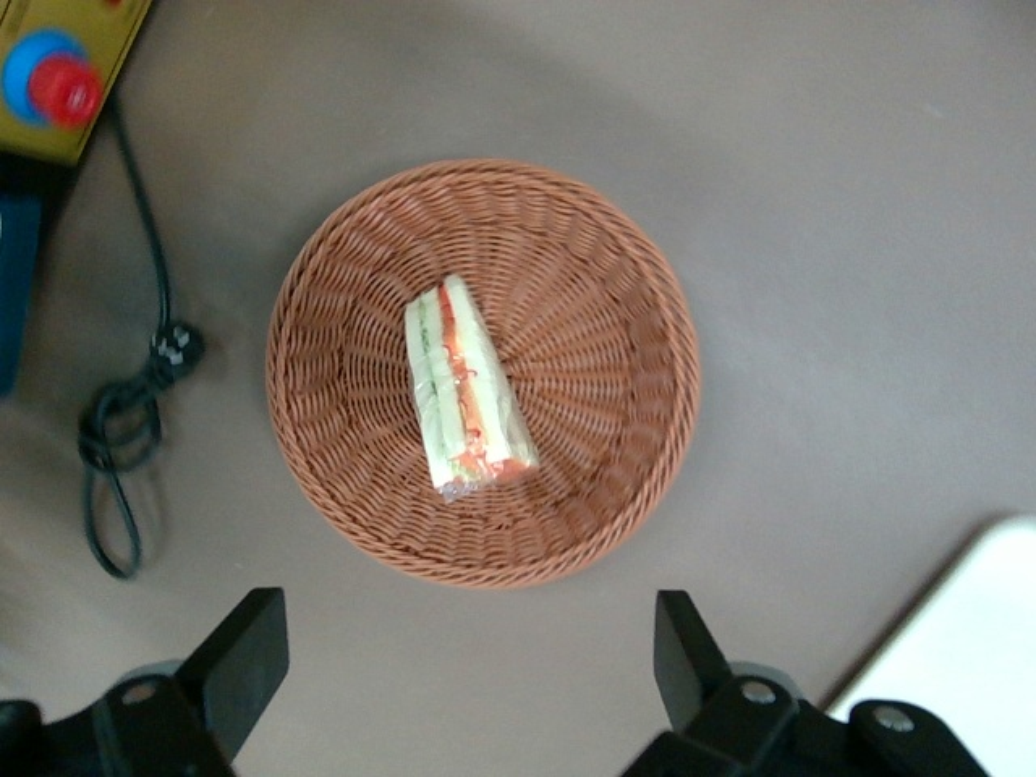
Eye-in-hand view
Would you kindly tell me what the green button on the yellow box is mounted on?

The button is red, on a blue base.

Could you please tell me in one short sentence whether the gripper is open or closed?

The gripper is open.

Would the basket at pixel (625,322) make it through a 18 centimetres-wide passage? Answer yes or no.

No

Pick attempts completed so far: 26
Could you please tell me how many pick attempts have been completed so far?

26 pick attempts

What distance separates the sandwich at pixel (465,399) from the camera? A rough figure will do. Spell it out.

Thirty-seven centimetres

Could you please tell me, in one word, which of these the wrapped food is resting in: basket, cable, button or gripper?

Basket

